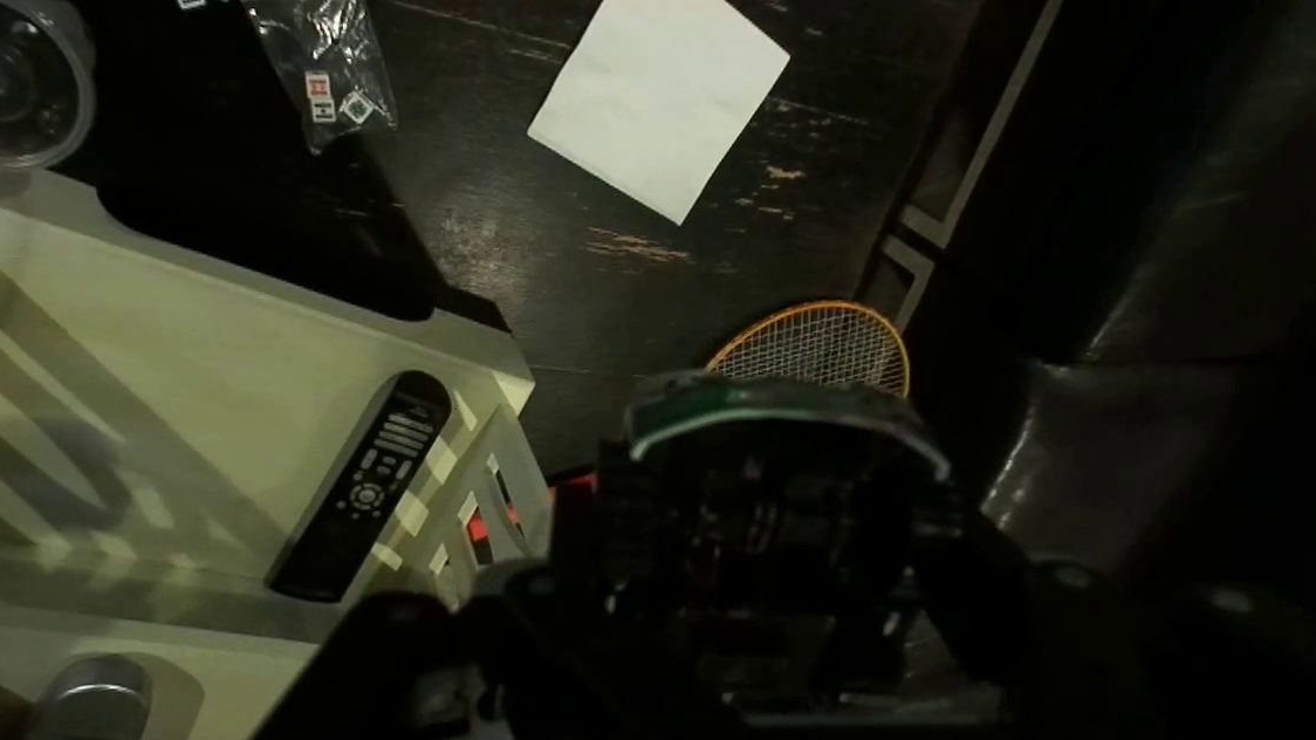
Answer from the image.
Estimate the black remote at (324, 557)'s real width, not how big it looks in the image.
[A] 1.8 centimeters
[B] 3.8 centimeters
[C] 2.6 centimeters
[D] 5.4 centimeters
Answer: [D] 5.4 centimeters
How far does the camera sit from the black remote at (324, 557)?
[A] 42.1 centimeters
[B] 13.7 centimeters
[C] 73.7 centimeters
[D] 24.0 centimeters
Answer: [C] 73.7 centimeters
